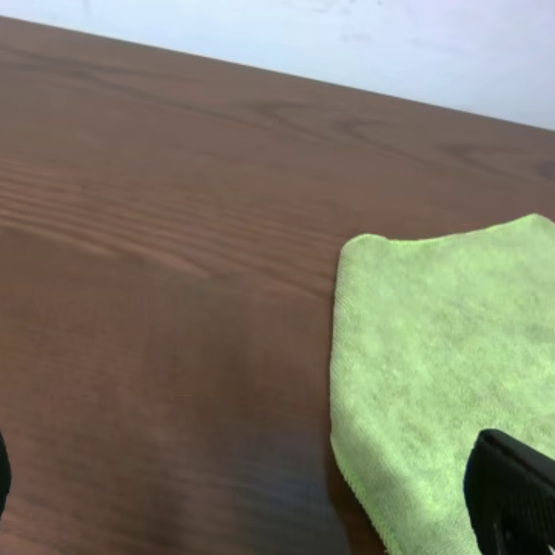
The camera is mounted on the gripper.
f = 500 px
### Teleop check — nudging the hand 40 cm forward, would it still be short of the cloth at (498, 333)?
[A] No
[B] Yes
[A] No

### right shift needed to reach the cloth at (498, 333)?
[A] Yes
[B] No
[A] Yes

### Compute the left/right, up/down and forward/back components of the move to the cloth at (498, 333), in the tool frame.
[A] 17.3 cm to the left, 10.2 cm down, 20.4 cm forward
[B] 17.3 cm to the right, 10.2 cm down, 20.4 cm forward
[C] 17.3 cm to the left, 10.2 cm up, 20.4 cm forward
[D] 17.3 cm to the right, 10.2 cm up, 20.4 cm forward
[B] 17.3 cm to the right, 10.2 cm down, 20.4 cm forward

